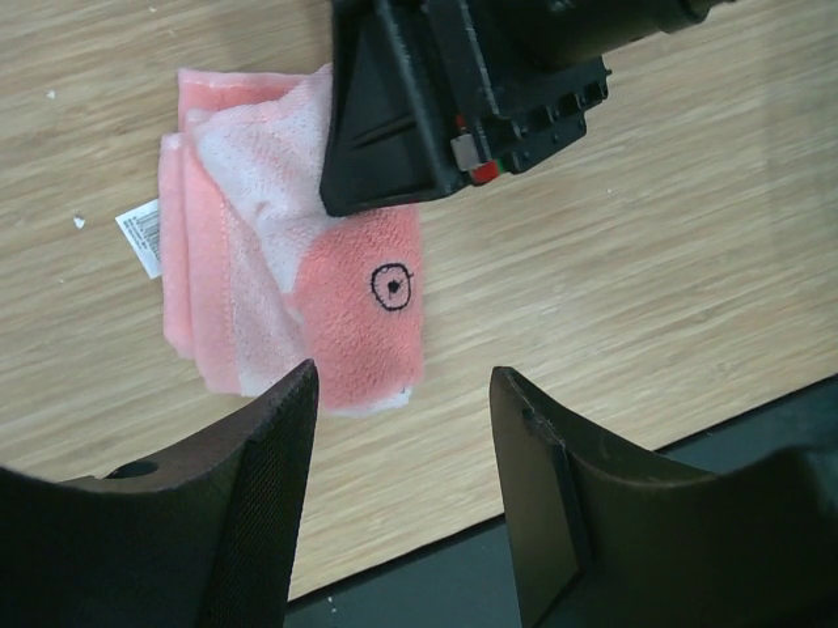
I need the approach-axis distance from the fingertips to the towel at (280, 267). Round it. Close to 3 inches.
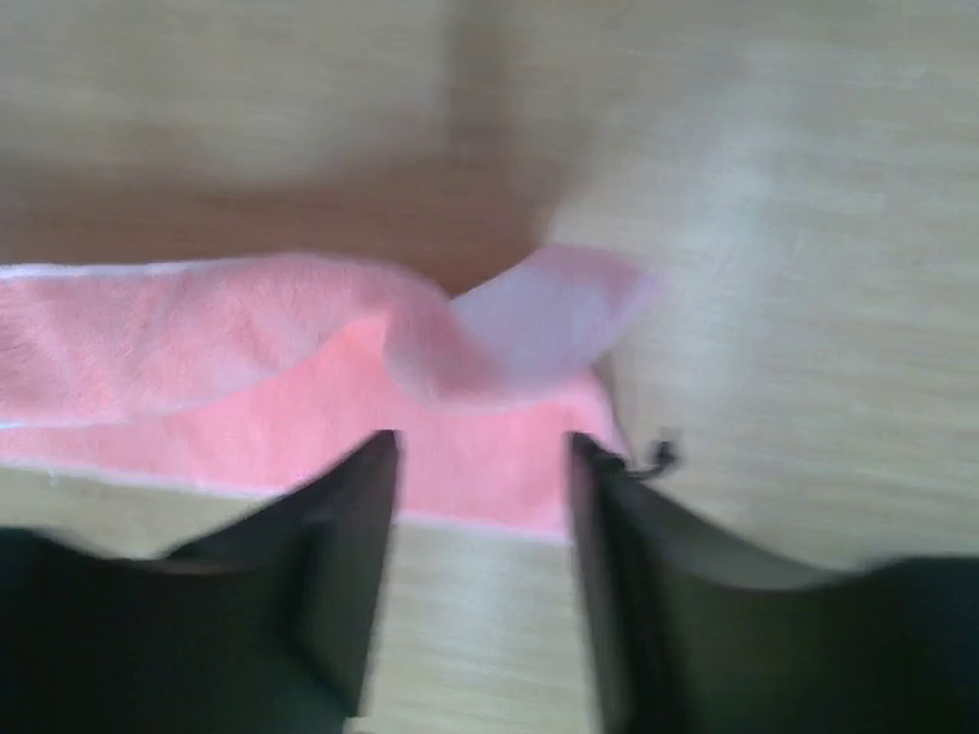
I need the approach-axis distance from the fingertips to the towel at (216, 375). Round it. Close to 3 inches.
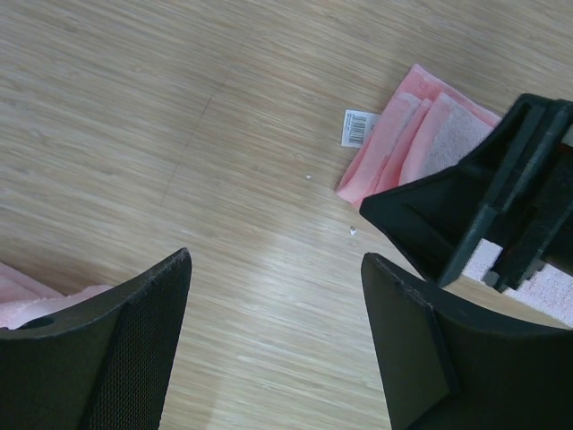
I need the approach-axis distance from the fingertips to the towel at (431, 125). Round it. Close to 6 inches.
